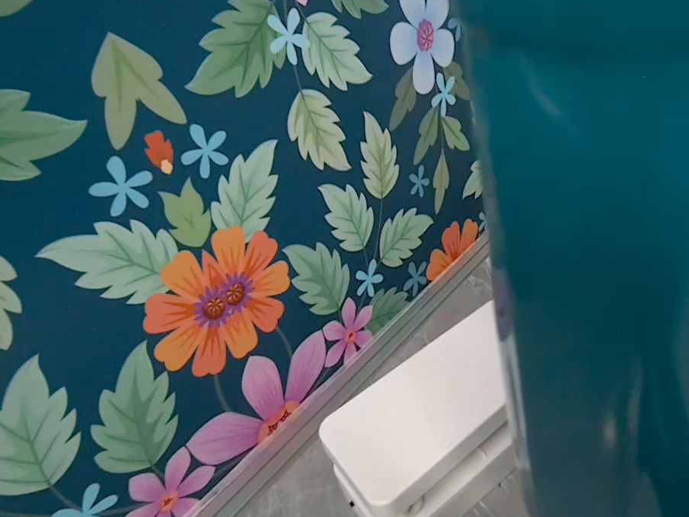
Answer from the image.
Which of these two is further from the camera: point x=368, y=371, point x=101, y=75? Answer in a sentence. From the camera's viewpoint, the farther of point x=368, y=371 and point x=101, y=75 is point x=368, y=371.
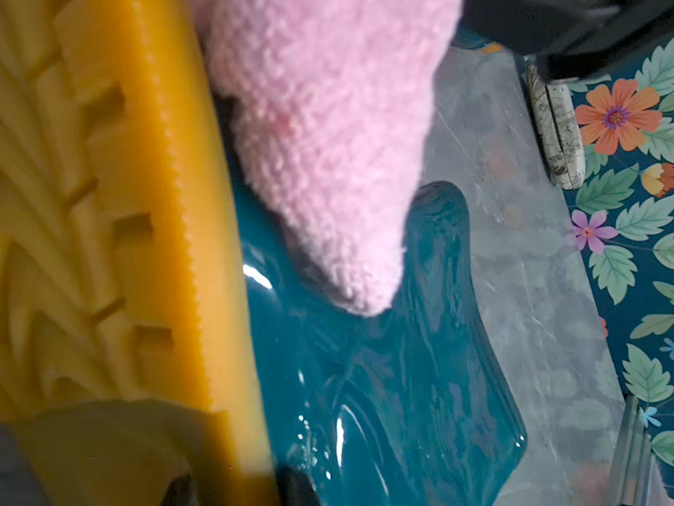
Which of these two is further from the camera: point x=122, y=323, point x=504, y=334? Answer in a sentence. From the camera's viewpoint, the farther of point x=122, y=323 and point x=504, y=334 is point x=504, y=334.
